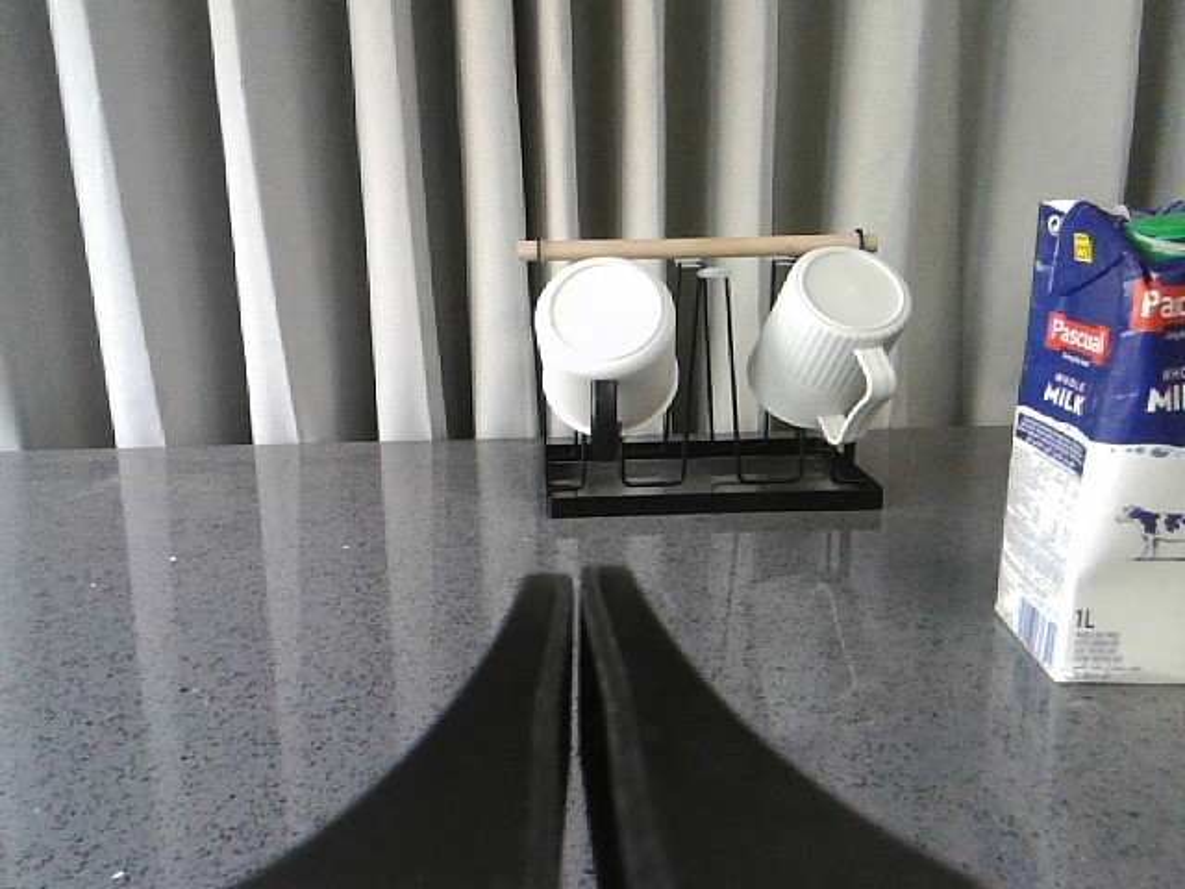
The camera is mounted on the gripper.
(1) Can I get the width of the cup @ 821,371? (Unit: m) Leave out the unit.
Solution: 0.086
(2) Looking at this photo, what's the depth of the cup @ 821,371? (Unit: m) Leave out the unit.
Solution: 0.563
